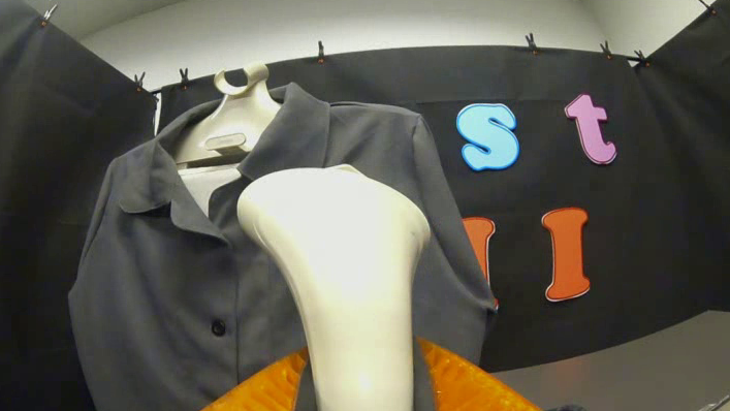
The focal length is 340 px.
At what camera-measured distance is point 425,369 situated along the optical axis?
107 mm

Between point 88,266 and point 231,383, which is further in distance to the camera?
point 88,266

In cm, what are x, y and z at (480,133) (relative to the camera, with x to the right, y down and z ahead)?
(37.1, -26.5, 102.2)

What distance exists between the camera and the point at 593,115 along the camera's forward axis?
100.2cm

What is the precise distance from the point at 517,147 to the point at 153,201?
1021mm

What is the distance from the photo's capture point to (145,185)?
324 mm

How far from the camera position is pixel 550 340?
0.885 m

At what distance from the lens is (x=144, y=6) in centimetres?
196.8

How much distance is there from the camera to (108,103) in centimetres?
90.0

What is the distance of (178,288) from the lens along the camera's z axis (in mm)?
284

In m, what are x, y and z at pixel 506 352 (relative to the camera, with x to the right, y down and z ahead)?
(0.439, 0.526, 0.897)

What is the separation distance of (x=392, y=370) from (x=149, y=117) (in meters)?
1.486

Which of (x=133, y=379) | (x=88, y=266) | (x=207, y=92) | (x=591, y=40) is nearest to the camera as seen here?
(x=133, y=379)

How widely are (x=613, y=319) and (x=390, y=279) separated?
1.185 m

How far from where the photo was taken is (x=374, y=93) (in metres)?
1.095

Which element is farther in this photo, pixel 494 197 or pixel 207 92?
pixel 207 92

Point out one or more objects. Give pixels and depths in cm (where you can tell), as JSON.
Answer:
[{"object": "shirt", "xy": [183, 274], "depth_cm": 28.8}, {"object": "hanger", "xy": [231, 119]}, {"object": "steamer", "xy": [348, 306], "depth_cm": 11.5}, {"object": "table", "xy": [627, 377]}]

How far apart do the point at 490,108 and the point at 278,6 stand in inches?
74.48
